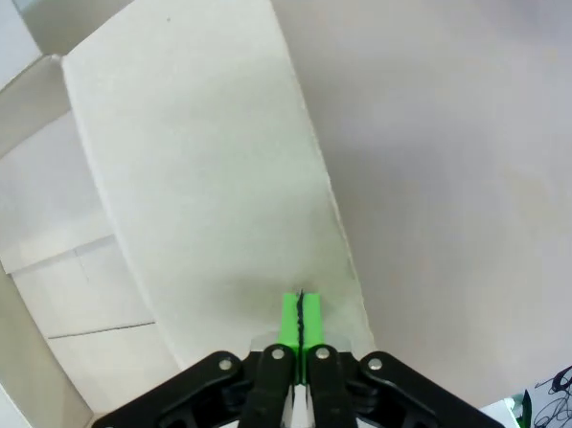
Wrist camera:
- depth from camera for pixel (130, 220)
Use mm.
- 176 mm from the camera.
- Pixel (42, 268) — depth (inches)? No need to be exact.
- Maybe 12 in.
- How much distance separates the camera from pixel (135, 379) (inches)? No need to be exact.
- Roughly 13 in from the viewpoint.
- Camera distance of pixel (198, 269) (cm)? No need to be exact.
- Close to 18 cm.
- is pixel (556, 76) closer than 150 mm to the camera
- No.
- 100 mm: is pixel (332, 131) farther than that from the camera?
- Yes.
